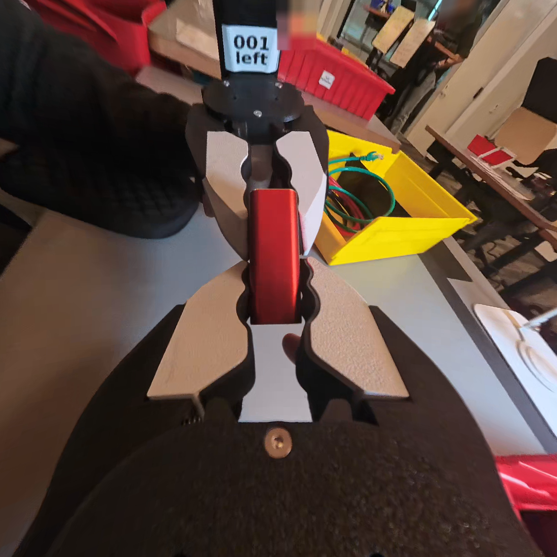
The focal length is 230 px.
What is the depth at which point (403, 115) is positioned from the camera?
3.260m

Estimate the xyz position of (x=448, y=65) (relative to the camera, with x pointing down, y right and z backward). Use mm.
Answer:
(-2440, 1947, -2684)

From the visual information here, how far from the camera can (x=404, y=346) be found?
0.076 meters

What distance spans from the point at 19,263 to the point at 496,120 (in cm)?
611.8

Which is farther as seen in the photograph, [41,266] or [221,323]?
[41,266]

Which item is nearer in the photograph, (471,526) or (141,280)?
(471,526)

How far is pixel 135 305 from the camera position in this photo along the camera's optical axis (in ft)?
0.675

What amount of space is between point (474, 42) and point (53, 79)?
21.296ft

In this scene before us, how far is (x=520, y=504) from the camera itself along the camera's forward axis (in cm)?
21.0

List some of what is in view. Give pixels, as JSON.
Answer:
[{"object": "ethernet cords", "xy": [361, 193]}]

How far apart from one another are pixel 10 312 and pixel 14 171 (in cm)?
14.7

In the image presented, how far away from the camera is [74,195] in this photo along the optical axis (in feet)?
0.742

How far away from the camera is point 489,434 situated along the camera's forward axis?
268 millimetres

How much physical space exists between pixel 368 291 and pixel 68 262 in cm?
34.4

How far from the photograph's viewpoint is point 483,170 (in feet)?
4.962

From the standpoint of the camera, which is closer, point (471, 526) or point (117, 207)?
point (471, 526)

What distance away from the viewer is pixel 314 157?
0.502 ft

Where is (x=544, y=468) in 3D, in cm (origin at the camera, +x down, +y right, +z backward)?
(12.8, 18.0, -15.8)
